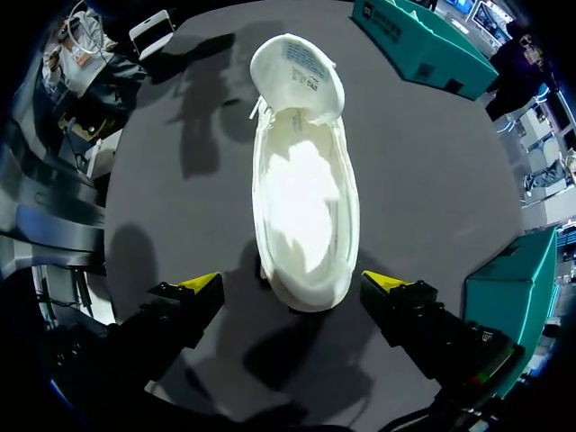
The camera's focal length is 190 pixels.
The camera sees the surface at column 427, row 270 at a depth of 20.4cm.
A straight line from the surface at column 137, row 240 to the surface at column 178, row 162 would be 13.8cm long.
Of the two, the surface at column 159, row 100 and the surface at column 137, row 240, the one nearest the camera is the surface at column 137, row 240.
